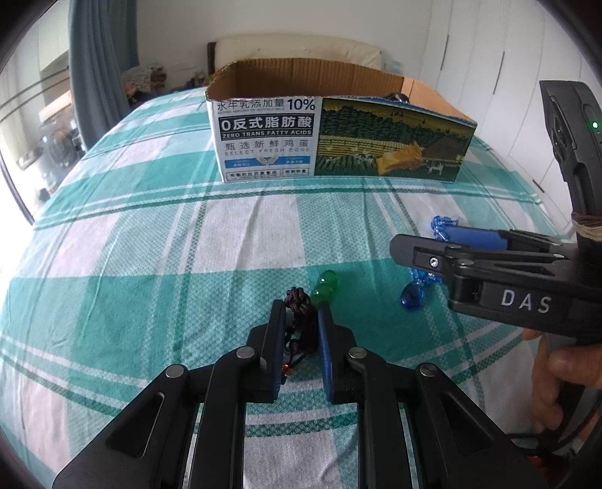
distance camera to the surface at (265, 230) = 167 mm
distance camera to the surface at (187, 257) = 148 mm
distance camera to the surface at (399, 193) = 209 mm
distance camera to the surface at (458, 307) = 69 mm
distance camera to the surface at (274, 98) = 147 mm
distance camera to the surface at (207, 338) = 114 mm
